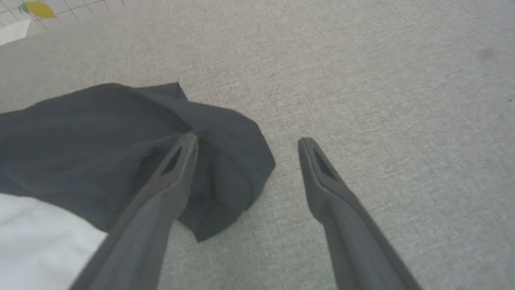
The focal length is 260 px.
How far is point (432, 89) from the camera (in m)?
0.18
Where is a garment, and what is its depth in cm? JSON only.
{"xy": [70, 152], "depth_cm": 18.1}
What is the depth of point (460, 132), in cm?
16.0
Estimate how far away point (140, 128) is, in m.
0.18
